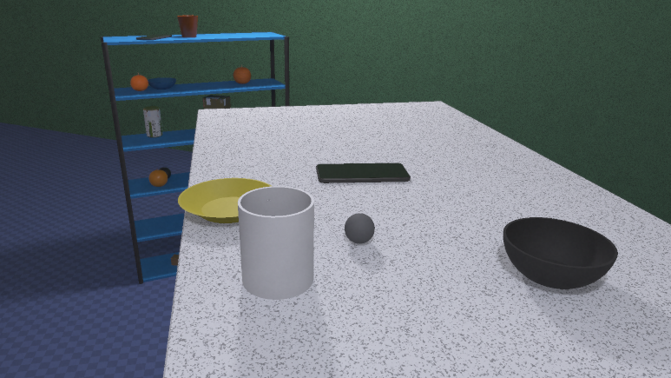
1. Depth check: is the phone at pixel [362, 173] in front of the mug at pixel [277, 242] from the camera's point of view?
No
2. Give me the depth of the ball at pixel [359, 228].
About 62.7 cm
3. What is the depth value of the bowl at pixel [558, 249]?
About 61.9 cm
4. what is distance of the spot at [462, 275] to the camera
About 58.5 cm
